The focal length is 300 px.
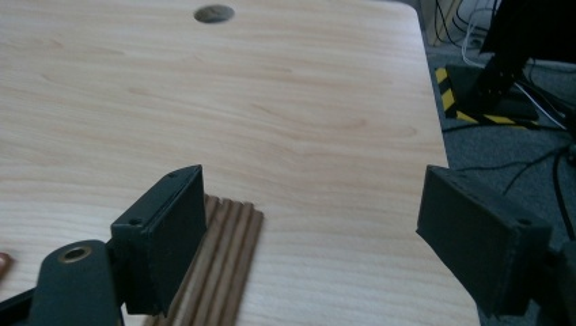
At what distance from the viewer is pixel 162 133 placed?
23.7 cm

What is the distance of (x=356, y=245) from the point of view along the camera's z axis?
183mm

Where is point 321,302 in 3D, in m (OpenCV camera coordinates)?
(0.019, 0.077, 0.162)

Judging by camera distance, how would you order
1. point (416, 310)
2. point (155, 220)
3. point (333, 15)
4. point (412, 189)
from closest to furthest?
point (155, 220), point (416, 310), point (412, 189), point (333, 15)

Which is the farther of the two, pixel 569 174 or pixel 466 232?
pixel 569 174

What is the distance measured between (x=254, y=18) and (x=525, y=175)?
1.058m

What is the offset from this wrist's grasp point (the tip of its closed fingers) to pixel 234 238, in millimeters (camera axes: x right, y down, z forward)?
(-40, 39, 65)

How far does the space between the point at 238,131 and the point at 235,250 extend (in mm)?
103

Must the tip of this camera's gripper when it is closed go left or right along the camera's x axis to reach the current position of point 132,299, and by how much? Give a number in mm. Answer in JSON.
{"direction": "left", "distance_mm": 43}

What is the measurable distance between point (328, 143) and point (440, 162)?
8.7cm

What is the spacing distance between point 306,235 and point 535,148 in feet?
4.042

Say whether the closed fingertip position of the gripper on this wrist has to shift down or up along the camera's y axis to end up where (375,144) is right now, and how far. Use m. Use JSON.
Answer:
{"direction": "up", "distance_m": 0.021}

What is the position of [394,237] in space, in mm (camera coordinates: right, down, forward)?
(68, 47, 186)

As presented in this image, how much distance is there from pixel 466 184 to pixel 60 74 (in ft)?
1.138

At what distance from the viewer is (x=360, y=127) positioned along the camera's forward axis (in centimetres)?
24.6

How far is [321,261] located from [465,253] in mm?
110

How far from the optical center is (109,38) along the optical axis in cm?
32.3

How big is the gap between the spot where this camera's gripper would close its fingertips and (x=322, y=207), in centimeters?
9.1

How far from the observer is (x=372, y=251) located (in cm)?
18.0

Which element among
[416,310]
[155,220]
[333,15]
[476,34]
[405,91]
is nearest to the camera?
[155,220]

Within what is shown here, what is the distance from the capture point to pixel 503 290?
0.211ft

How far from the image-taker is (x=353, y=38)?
0.332 meters

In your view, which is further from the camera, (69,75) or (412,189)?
(69,75)

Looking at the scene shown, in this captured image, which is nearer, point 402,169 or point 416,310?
point 416,310

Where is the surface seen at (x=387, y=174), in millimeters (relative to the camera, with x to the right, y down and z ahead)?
(74, 9, 216)

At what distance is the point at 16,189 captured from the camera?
202 mm

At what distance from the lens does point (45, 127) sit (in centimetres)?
23.8
